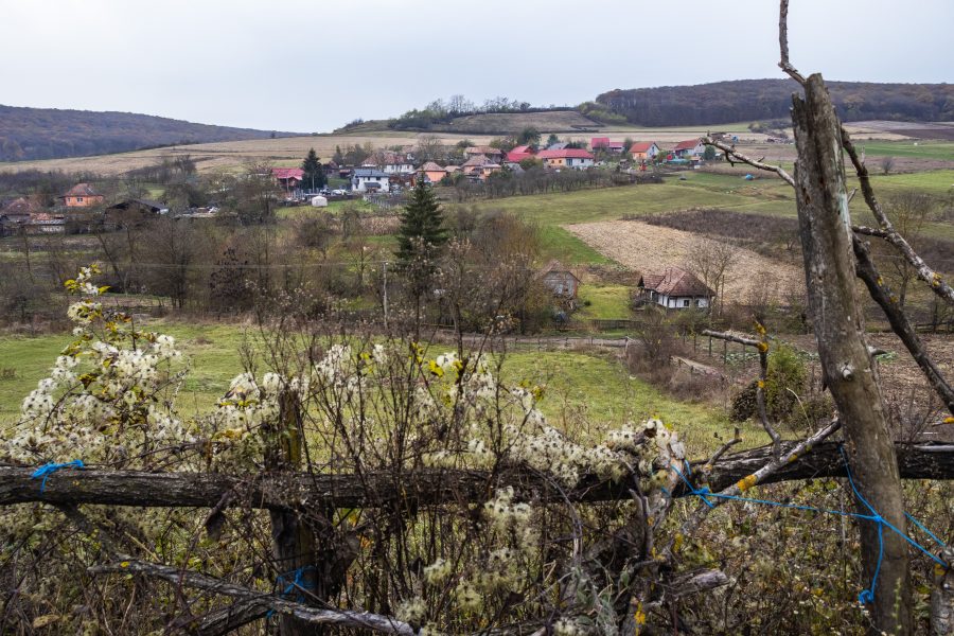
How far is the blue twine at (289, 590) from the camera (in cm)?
300.4
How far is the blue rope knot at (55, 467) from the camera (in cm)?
310.2
